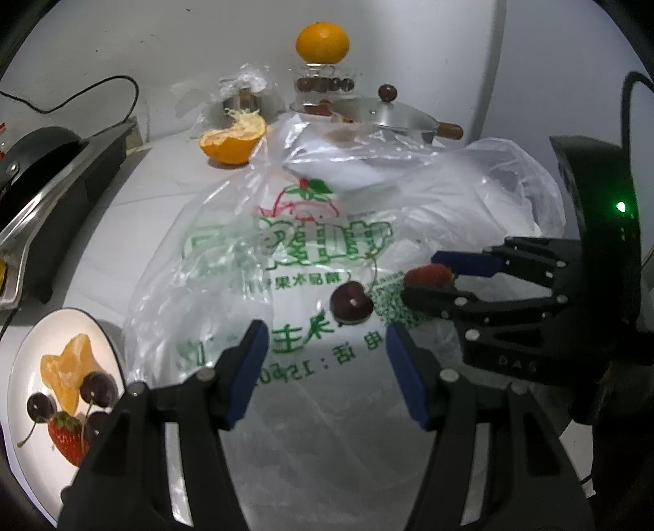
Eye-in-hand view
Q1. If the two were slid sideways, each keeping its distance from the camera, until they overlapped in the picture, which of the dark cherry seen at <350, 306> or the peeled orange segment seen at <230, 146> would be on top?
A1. The dark cherry

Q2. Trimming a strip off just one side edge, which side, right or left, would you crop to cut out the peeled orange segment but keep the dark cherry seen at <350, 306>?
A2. Left

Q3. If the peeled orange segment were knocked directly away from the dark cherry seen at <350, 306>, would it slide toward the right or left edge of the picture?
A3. Left

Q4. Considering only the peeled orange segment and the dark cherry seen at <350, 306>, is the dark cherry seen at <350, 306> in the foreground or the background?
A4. The foreground

